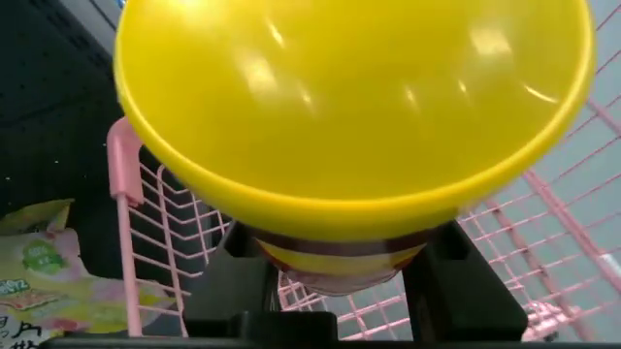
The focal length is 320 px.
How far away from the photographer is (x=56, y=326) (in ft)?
1.159

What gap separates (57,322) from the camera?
1.136 feet

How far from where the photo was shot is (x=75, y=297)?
1.002 ft

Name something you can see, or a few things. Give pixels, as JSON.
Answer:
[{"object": "lid", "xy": [350, 97]}]

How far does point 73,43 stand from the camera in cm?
32.9

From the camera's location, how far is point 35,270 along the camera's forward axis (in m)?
0.278

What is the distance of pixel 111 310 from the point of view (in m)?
0.341

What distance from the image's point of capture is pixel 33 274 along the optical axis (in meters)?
0.281
